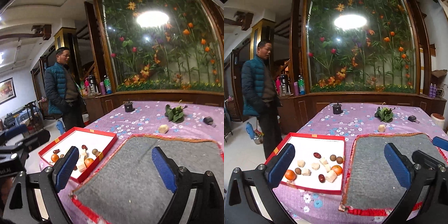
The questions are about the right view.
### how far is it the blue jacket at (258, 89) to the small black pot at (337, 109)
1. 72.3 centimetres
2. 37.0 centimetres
1

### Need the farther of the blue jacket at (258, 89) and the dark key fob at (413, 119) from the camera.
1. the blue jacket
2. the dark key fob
1

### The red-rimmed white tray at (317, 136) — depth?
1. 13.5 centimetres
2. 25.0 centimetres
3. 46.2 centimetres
3

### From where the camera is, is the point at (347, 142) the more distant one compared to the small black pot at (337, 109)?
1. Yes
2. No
2

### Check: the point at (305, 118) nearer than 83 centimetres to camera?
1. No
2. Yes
1

